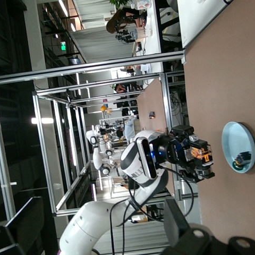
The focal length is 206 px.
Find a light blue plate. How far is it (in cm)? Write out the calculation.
Pixel: (239, 139)
Endpoints: (234, 122), (243, 172)
Apparent size = sqrt((243 - 234)**2 + (172 - 122)**2) = 51 px
Actual size ~ 18.1 cm
Depth = focal length * actual size / apparent size = 206 * 18.1 / 51 = 73.1 cm
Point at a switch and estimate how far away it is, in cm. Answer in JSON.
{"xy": [203, 155], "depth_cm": 48.3}
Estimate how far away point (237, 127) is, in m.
0.737
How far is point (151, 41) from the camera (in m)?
2.185
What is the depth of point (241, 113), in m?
0.711
